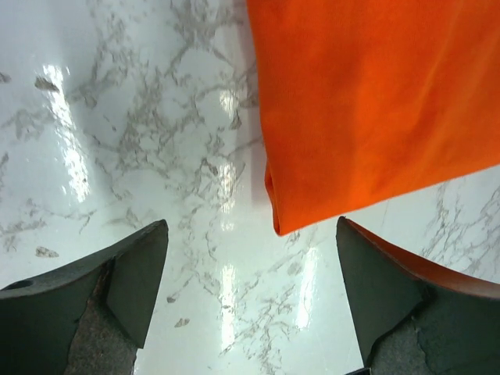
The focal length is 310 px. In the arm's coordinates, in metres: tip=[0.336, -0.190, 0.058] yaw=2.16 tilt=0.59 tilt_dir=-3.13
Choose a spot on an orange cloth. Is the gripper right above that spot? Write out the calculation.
Orange cloth: pixel (379, 90)
Where the gripper would land: (225, 191)
Gap right in the image ~ 0.085 m
Gap up in the image ~ 0.060 m
Image right, in the arm's axes = (cos(yaw), sin(yaw)) = (cos(2.16), sin(2.16)) = (-0.556, 0.831)
Image up, in the arm's axes = (-sin(yaw), cos(yaw)) = (-0.831, -0.556)
Move = gap right * image right + gap up * image up = 0.085 * (-0.556, 0.831) + 0.060 * (-0.831, -0.556) = (-0.097, 0.037) m
Goal = tip + move = (0.336, -0.190) + (-0.097, 0.037) = (0.239, -0.153) m
Length of the move = sqrt((-0.097)**2 + 0.037**2) = 0.104 m
Lined up (within 0.02 m)? 0.104 >= 0.02, so no
